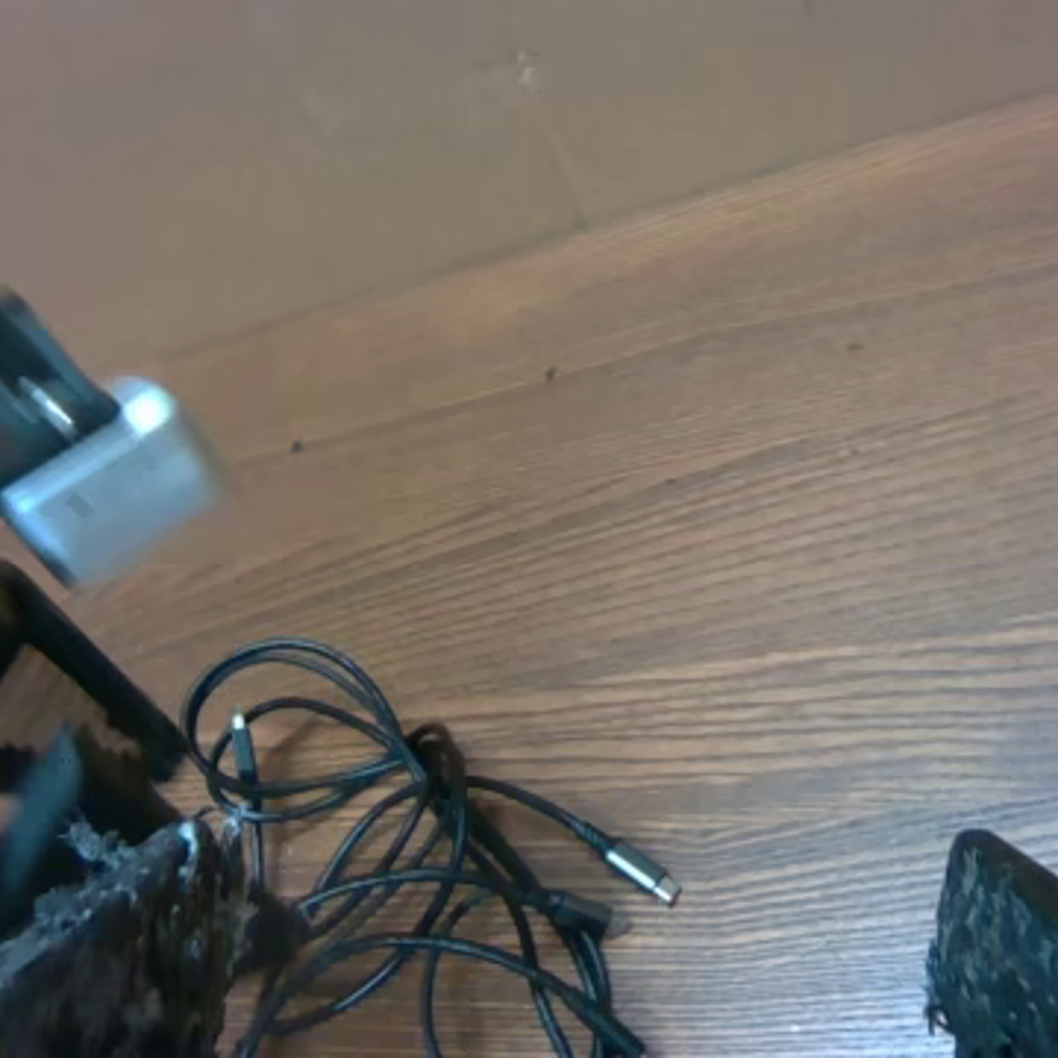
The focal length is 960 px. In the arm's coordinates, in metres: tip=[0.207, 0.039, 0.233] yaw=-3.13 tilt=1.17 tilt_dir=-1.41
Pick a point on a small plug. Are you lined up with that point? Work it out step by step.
Small plug: at (633, 865)
Spot straight below the gripper: below the image
Gap right in the image ≈ -0.077 m
Gap up in the image ≈ 0.100 m
Image right, in the arm's axes = (cos(yaw), sin(yaw)) = (cos(-3.13), sin(-3.13)) = (-1.000, -0.012)
Image up, in the arm's axes = (-sin(yaw), cos(yaw)) = (0.012, -1.000)
Move = gap right × image right + gap up × image up = -0.077 × (-1.000, -0.012) + 0.100 × (0.012, -1.000) = (0.078, -0.099) m
Target = tip + move = (0.207, 0.039) + (0.078, -0.099) = (0.285, -0.060) m
Length of the move = √(0.078² + (-0.099)²) = 0.126 m
Lined up (within 0.02 m)? 0.126 ≥ 0.02, so no
